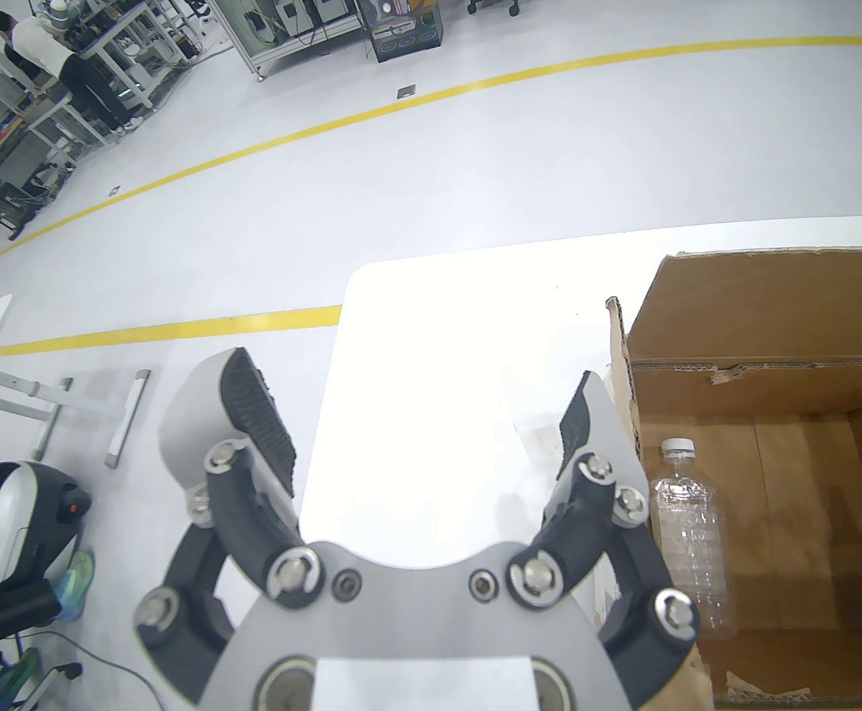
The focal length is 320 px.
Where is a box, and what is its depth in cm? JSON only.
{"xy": [741, 354], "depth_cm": 23.7}
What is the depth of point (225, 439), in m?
0.087
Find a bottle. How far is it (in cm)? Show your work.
Location: (683, 499)
Edge pixels: (671, 438), (708, 638)
Size in the image = sqrt((708 - 671)^2 + (638 - 438)^2) = 203 px
True size: about 18.3 cm
Distance from the camera = focal length * true size / size in the image = 320 * 18.3 / 203 = 28.8 cm
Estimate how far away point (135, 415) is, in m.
1.471
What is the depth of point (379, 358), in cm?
52.1
